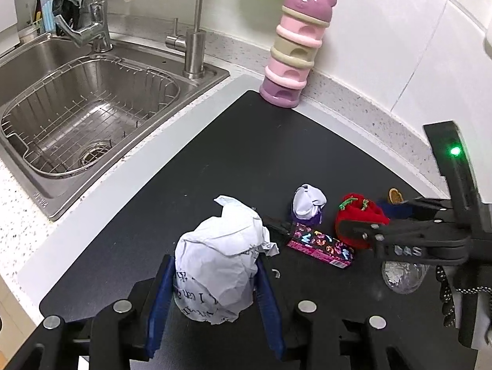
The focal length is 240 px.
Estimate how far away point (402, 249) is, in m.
0.142
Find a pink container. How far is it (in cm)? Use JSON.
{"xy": [283, 75], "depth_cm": 33.6}
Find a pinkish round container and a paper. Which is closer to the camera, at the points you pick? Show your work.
Pinkish round container: pixel (281, 96), depth ≈ 36.9 cm
Paper: pixel (215, 256), depth ≈ 10.4 cm
Depths: 10.4 < 36.9
Answer: paper
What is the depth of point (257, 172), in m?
0.297
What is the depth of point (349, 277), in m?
0.232
